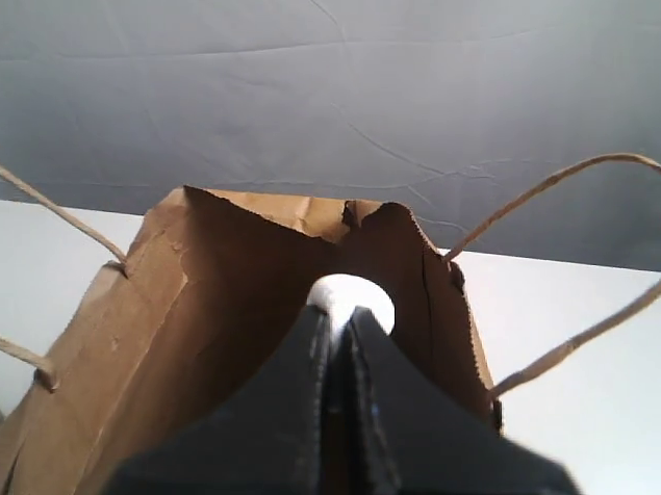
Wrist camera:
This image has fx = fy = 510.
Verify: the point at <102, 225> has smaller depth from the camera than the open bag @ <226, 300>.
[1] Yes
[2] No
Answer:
[2]
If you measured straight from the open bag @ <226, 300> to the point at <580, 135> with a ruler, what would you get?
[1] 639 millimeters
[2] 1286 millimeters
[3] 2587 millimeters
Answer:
[1]
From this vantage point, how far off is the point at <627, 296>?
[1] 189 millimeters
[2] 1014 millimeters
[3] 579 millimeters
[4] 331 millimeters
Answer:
[3]
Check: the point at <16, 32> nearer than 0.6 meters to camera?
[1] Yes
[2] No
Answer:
[2]
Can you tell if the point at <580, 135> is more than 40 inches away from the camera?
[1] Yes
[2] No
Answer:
[2]
